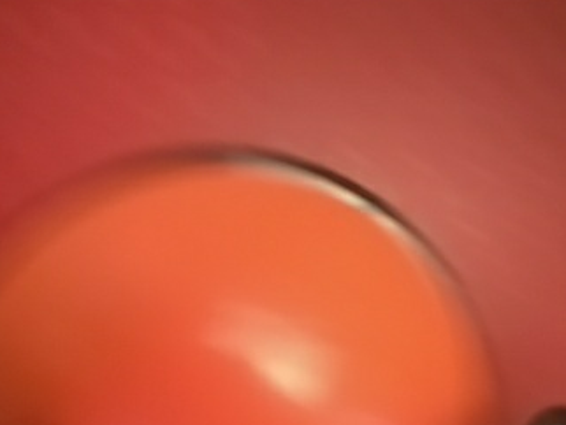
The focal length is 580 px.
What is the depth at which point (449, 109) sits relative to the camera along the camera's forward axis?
11.1cm

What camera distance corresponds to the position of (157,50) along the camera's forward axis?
0.108 m

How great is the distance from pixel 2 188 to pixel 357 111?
0.064 metres

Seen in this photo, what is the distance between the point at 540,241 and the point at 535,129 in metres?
0.022

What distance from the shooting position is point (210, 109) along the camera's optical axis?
0.352 feet

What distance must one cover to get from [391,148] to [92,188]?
5.4 cm

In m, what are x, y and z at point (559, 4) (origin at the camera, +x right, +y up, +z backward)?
(0.055, 0.042, -0.116)

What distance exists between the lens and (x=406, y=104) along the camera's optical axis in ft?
0.362

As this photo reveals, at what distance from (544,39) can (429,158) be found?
3.4 cm

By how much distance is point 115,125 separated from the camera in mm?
105

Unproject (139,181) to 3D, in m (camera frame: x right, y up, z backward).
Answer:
(-0.025, 0.005, -0.103)

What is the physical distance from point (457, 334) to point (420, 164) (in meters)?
0.032

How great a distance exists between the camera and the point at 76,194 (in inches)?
4.02

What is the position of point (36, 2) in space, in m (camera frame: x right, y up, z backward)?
(-0.044, 0.038, -0.108)

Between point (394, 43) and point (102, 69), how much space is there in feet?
0.175

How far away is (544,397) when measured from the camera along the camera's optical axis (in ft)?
0.341

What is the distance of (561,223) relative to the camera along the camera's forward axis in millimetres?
109

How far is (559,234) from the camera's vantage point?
4.30 inches
